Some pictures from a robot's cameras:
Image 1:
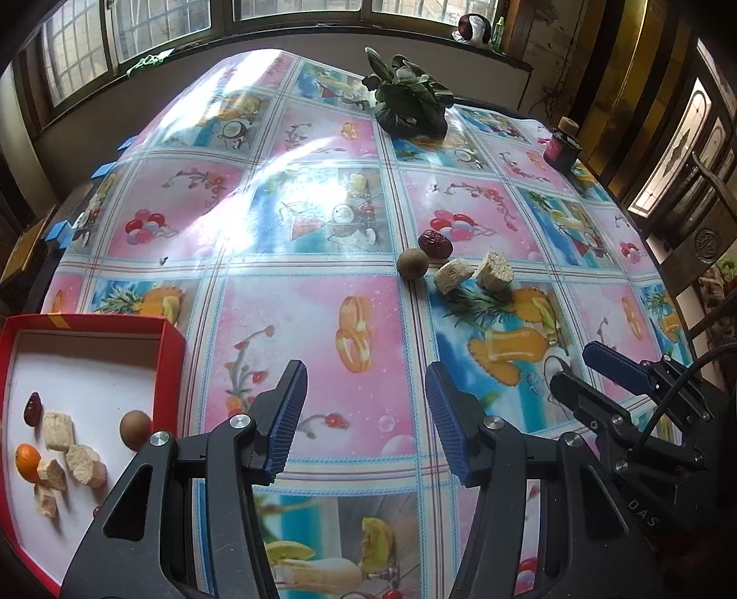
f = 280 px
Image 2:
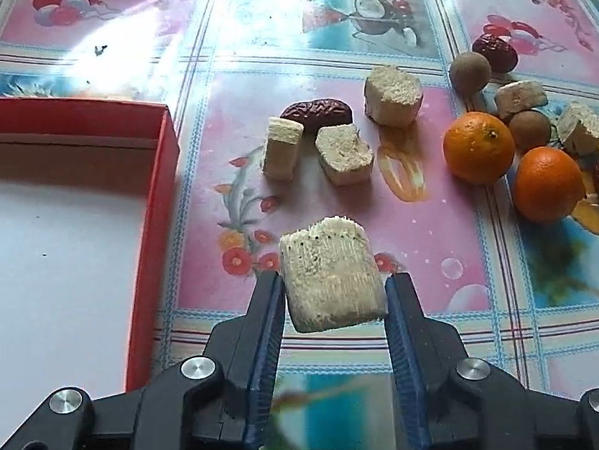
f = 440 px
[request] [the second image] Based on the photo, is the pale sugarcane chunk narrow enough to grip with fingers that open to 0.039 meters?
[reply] Yep.
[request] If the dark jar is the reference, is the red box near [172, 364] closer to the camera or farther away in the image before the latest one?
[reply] closer
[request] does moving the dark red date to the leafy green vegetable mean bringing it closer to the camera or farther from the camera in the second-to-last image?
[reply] farther
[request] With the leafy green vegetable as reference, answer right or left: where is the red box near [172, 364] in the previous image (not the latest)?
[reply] left
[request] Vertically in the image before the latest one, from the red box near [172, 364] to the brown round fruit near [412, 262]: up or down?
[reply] up
